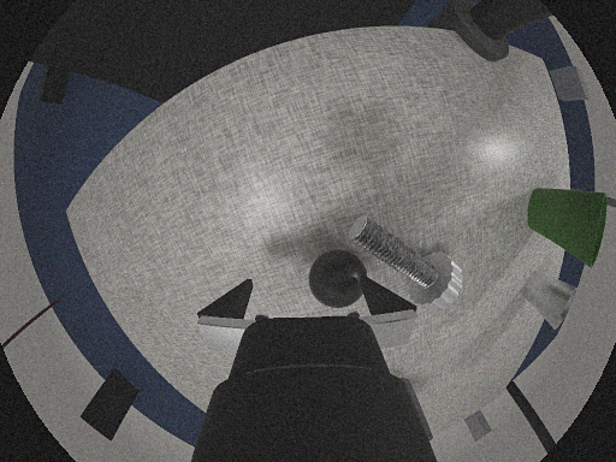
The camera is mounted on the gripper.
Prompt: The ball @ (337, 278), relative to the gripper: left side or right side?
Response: For the ball @ (337, 278), it's right.

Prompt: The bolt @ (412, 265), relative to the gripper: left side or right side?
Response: For the bolt @ (412, 265), it's right.

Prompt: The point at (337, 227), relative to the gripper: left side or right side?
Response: For the point at (337, 227), it's right.

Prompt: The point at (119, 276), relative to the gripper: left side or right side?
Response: For the point at (119, 276), it's left.

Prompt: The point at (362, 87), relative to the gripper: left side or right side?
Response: For the point at (362, 87), it's right.

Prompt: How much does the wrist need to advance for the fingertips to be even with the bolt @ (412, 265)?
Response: 6 mm forward.

